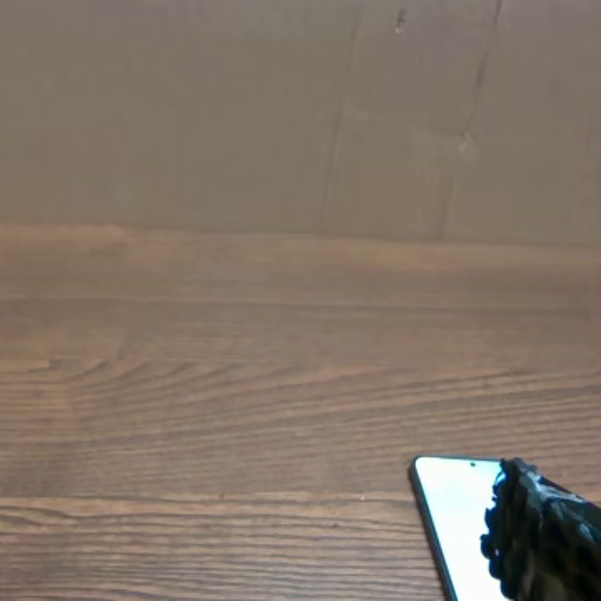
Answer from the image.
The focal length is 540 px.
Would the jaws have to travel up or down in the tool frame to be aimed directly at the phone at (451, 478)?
Down.
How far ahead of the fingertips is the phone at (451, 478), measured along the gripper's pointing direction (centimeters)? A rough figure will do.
17 centimeters.
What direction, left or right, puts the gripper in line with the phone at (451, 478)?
Right.
